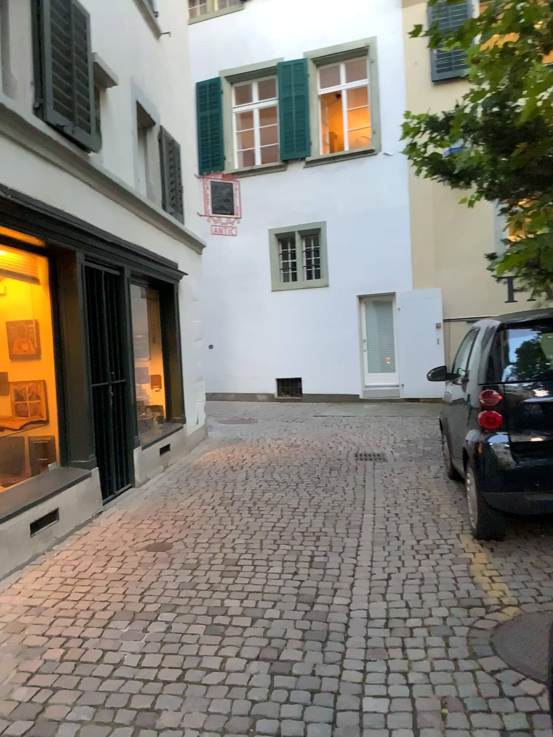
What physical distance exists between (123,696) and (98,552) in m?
1.72

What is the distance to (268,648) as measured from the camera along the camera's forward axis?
2.81 metres

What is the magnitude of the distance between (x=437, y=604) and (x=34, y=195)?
139 inches

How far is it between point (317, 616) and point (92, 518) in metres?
2.39

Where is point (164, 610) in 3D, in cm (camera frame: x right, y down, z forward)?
(-58, 130, 320)

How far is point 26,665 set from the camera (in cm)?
267

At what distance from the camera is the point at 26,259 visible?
177 inches

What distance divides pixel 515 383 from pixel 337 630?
1939 millimetres

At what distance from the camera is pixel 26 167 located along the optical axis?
4219 mm

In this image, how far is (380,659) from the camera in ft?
8.82

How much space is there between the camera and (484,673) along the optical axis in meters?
2.51

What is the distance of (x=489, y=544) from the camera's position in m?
4.04

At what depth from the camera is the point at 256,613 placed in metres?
3.16

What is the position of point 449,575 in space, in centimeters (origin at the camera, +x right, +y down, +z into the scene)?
(100, 124, 355)

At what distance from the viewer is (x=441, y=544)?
4.08 metres

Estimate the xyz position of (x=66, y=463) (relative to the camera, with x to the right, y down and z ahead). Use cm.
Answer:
(-167, 83, 493)
